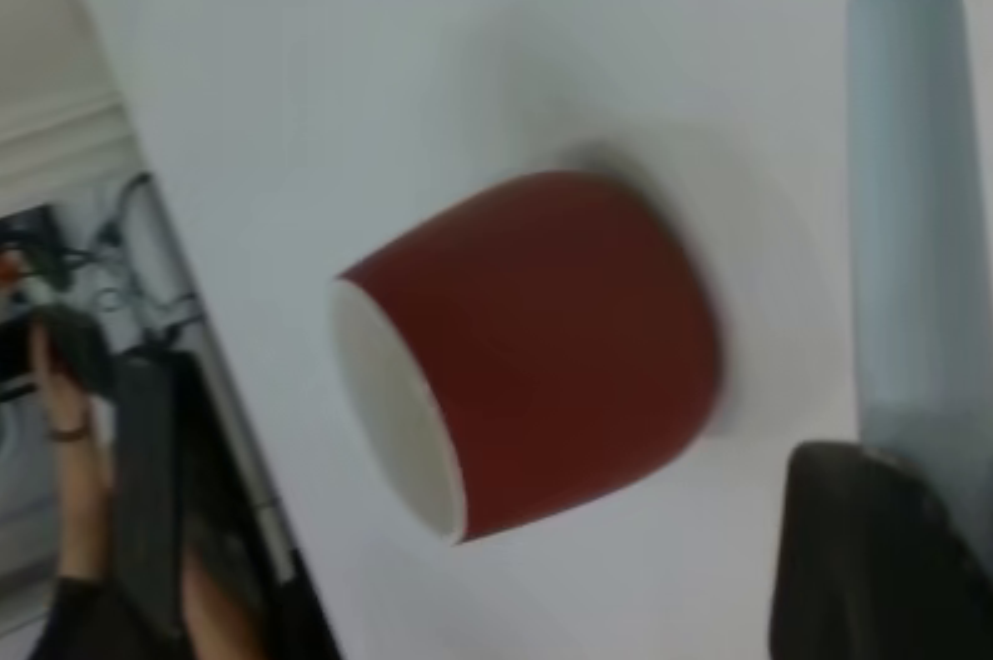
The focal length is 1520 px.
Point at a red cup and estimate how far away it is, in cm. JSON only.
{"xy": [526, 341], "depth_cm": 38.9}
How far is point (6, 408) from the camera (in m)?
3.02
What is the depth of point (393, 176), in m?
0.59
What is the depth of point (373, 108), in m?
0.58
